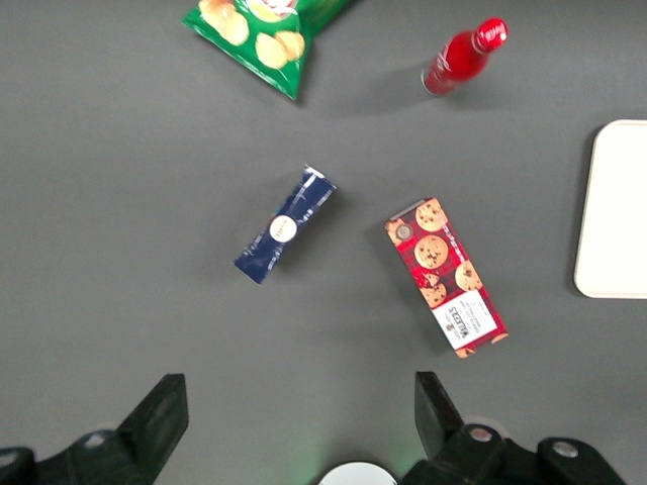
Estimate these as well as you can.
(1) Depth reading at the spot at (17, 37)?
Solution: The image puts the spot at (17, 37) at a depth of 52.6 centimetres.
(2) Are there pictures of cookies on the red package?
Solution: Yes, there are.
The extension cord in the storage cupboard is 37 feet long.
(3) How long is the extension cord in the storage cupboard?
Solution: 37 feet
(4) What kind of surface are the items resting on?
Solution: They are on a plain, smooth gray surface.
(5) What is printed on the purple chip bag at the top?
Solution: The bag at the top is green, not purple, and it has chips pictured on it.
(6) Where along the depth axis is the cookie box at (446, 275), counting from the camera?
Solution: The cookie box at (446, 275) sits 52.1 centimetres from the camera.
